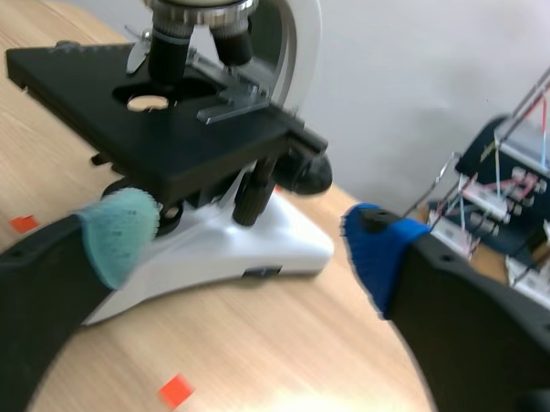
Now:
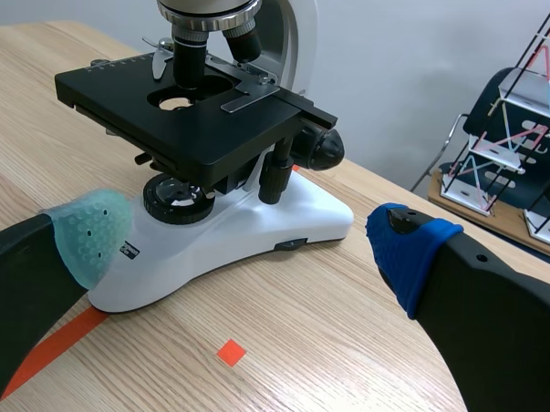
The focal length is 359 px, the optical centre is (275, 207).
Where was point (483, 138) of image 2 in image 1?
[474, 179]
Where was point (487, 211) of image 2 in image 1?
[470, 253]
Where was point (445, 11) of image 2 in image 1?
[450, 51]
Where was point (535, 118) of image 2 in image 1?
[526, 167]
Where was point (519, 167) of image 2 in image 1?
[505, 213]
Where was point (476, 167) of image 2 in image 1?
[463, 208]
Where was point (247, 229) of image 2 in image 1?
[215, 250]
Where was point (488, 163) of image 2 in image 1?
[475, 207]
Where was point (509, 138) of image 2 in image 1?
[498, 183]
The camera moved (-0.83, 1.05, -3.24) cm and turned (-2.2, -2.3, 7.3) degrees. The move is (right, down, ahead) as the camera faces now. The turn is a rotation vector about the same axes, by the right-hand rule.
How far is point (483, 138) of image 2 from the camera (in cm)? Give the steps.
In image 1: (474, 179)
Lens distortion: small
Corrected for the turn = (474, 179) rotated by (2.2, 2.3, -7.3) degrees = (488, 138)
Disparity in x = 488 - 483 = 5 px, too small to triangulate
Depth by eye: about 111.2 cm
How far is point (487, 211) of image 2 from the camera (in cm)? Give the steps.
In image 1: (470, 253)
Lens distortion: small
Corrected for the turn = (470, 253) rotated by (2.2, 2.3, -7.3) degrees = (492, 213)
Disparity in x = 492 - 487 = 5 px, too small to triangulate
Depth by eye: about 112.3 cm
